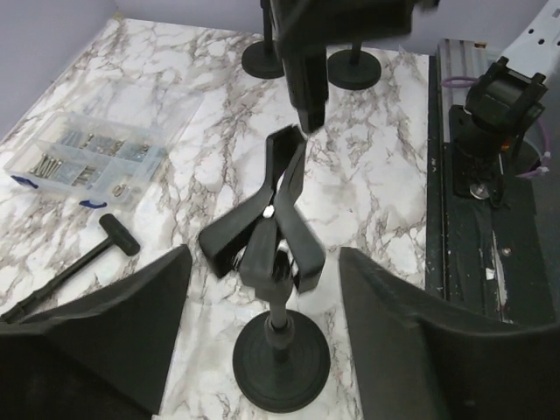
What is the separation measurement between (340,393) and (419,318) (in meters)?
0.35

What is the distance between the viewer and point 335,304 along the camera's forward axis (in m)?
0.42

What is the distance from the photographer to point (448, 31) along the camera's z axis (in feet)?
2.29

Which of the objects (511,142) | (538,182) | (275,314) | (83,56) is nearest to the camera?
(275,314)

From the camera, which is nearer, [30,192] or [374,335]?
[374,335]

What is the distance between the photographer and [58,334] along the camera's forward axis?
63 mm

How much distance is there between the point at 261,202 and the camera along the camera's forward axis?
14.7 cm

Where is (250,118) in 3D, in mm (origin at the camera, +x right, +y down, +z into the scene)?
(-56, -168, 602)

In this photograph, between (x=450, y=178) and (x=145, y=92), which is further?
(x=145, y=92)

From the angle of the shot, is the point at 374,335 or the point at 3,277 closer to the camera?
the point at 374,335

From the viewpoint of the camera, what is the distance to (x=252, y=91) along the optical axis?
2.103 ft

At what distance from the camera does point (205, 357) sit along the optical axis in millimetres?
392

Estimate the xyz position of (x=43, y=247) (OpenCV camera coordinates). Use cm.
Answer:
(-33.2, 4.6, 47.1)

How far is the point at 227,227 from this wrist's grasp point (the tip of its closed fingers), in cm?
2.3

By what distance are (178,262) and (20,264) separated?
454 millimetres

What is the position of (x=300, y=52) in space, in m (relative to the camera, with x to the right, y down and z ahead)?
(0.012, -0.104, 0.219)

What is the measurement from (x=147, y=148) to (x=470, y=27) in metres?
0.67

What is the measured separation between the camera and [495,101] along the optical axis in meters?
0.45

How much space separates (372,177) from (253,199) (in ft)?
1.36

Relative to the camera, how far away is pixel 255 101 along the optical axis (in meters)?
0.63

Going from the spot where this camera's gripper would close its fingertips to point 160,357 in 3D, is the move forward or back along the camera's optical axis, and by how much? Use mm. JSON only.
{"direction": "back", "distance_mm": 37}

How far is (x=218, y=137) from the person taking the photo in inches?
22.73

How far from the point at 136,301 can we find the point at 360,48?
2.149 ft

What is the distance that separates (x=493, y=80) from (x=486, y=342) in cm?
50.4

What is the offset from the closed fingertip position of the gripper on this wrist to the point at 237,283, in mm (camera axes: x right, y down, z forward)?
(-51, 71, 290)

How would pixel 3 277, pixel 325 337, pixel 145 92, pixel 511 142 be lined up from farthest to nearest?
pixel 145 92 > pixel 511 142 > pixel 3 277 > pixel 325 337

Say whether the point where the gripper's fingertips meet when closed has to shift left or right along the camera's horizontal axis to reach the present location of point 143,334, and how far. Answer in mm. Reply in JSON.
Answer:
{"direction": "left", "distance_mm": 34}
